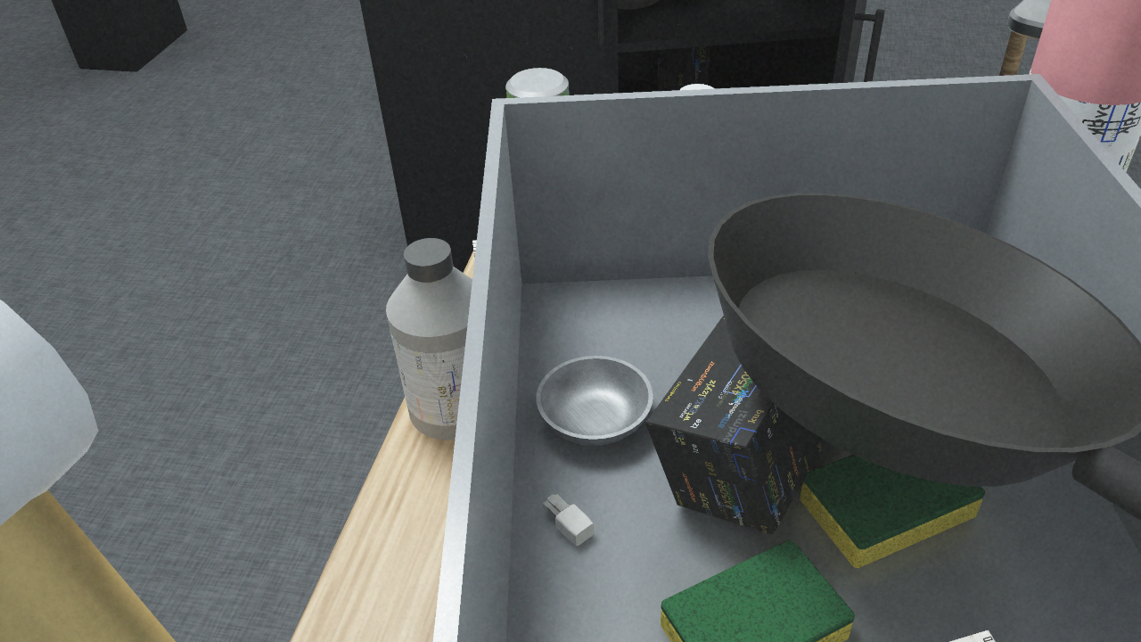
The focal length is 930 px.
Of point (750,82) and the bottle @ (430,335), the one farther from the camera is point (750,82).
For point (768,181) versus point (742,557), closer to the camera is point (742,557).
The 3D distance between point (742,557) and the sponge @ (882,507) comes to 90 millimetres.
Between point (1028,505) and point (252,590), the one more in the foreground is point (1028,505).
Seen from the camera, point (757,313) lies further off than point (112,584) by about 287 millimetres.
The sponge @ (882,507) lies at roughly 566 millimetres from the camera.
